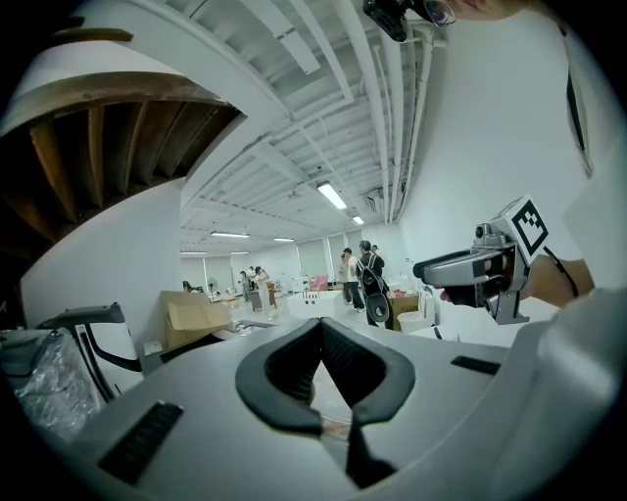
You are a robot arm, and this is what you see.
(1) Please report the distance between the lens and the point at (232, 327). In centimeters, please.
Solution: 117.3 centimeters.
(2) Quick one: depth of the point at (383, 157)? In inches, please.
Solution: 53.8 inches.
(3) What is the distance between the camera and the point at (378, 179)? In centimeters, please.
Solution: 255.2 centimeters.
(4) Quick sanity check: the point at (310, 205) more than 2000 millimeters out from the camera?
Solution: Yes.
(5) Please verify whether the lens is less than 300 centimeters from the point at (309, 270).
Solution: No.
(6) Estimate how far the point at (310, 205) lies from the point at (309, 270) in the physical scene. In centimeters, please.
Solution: 295.3 centimeters.
